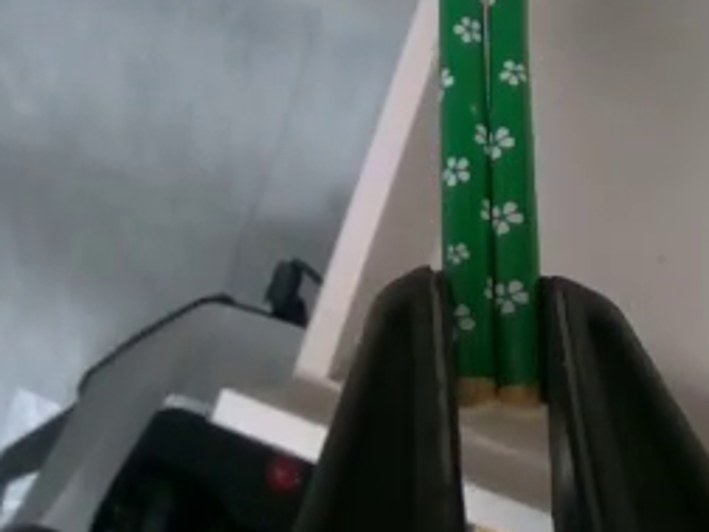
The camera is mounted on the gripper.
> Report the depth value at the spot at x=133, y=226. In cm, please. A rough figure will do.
114 cm
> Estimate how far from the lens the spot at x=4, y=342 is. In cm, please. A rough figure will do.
118 cm
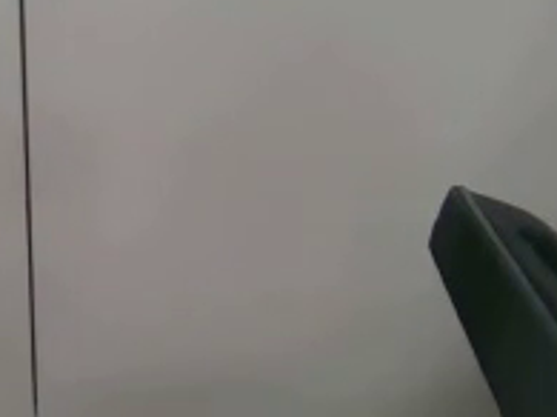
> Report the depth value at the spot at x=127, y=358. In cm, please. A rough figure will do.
72 cm
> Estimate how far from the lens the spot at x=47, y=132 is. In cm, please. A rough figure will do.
58 cm
